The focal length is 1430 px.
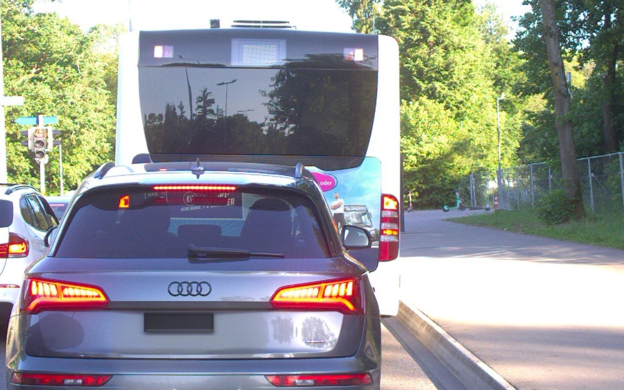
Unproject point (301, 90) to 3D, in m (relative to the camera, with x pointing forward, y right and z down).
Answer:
(12.34, -0.09, -0.90)

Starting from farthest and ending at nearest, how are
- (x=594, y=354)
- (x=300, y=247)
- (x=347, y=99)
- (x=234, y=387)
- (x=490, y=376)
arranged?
(x=347, y=99)
(x=594, y=354)
(x=490, y=376)
(x=300, y=247)
(x=234, y=387)

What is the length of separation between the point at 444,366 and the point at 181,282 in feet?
19.9

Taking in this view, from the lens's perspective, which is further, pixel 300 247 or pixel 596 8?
pixel 596 8

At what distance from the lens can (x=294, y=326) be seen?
661 centimetres

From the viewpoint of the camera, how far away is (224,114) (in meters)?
12.3

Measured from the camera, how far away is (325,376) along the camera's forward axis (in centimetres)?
656

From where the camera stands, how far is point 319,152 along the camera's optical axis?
1234 centimetres

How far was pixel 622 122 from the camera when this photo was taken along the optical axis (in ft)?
172

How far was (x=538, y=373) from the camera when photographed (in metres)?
10.4

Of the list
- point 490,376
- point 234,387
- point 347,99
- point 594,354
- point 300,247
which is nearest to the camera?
point 234,387

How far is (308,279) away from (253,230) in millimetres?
344

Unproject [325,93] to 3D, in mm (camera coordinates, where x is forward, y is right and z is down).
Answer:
(12360, 117, -873)

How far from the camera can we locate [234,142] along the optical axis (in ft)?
40.4

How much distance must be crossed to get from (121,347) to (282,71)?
6097mm

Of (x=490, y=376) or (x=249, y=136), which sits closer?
(x=490, y=376)

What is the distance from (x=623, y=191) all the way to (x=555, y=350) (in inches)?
1554

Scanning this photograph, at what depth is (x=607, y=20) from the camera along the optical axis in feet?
156

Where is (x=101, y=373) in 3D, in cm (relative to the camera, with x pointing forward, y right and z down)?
(652, -97, 82)

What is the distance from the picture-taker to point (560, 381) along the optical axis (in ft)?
32.6

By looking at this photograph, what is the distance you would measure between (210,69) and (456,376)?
3355 millimetres

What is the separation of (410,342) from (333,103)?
2887mm

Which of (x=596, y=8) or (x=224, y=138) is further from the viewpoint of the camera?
(x=596, y=8)
